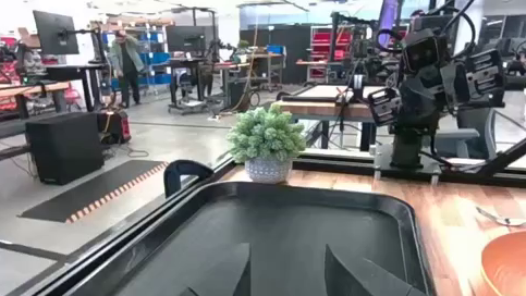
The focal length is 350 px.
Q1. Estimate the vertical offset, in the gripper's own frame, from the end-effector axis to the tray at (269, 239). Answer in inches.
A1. 6.7 inches down

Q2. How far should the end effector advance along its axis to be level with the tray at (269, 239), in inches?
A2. 13.9 inches

